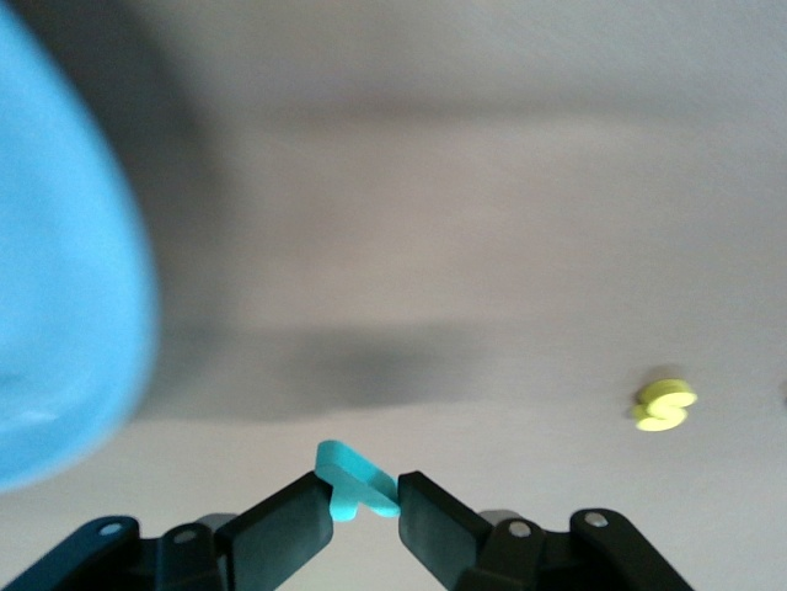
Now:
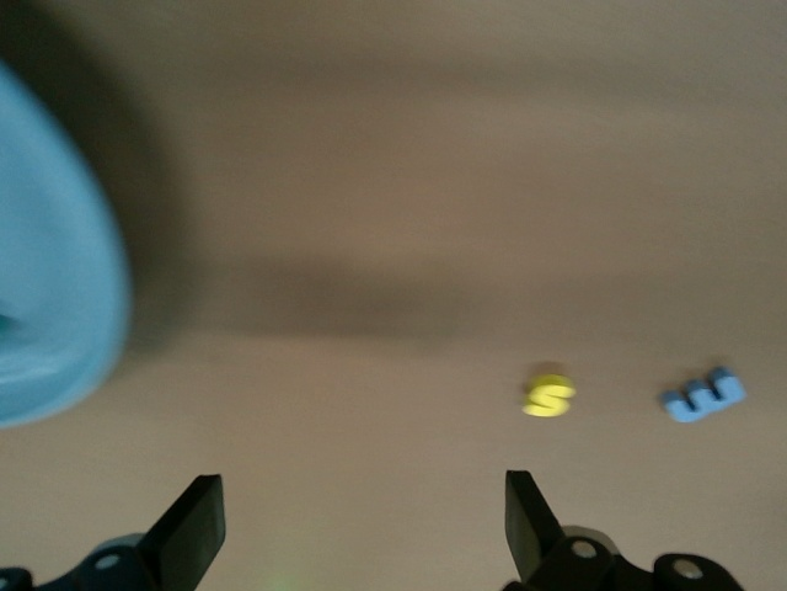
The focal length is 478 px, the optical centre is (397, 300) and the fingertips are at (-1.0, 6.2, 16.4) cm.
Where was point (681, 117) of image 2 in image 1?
out of view
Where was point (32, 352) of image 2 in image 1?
[20, 392]
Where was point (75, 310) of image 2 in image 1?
[81, 333]
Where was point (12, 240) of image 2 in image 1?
out of view
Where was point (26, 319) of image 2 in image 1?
[11, 348]
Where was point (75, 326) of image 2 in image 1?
[82, 354]
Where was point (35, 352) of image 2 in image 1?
[24, 392]
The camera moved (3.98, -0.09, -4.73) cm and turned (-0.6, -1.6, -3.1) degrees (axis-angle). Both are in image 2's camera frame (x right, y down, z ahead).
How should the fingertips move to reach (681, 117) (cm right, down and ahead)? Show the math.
In image 1: out of view, so can't triangulate
Depth ≈ 16.9 cm
Right of the camera ≈ 10.2 cm
Down from the camera ≈ -6.6 cm
From the fingertips = (right, down, depth) − fingertips = (10.2, -6.6, 16.9) − (-1.0, 6.2, 16.4) = (11.2, -12.8, 0.5) cm
If I closed now, would that point be between the fingertips? no
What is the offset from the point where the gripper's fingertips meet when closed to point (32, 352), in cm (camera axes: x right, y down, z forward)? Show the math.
In image 1: (20, 392)
Lens distortion: small
With the camera's turn undone = (20, 392) rotated by (0.6, 1.6, 3.1) degrees = (38, 365)
Parallax in y = 365 − 352 = 13 px
Pixels from centre = 365 − 300 = 65 px
Depth = (focal length × move down − pixels from centre × move ahead) ÷ parallax = (478 × (-0.09) − 65 × (-4.73)) ÷ 13 = (-43.02 − (-307.45)) ÷ 13 = 264.43 ÷ 13 = 20.3 cm
Right of the camera ≈ -15.7 cm
Down from the camera ≈ 2.2 cm
From the fingertips = (right, down, depth) − fingertips = (-15.7, 2.2, 20.3) − (-1.0, 6.2, 16.4) = (-14.7, -4.0, 3.9) cm
If I closed now, would that point be between the fingertips? no
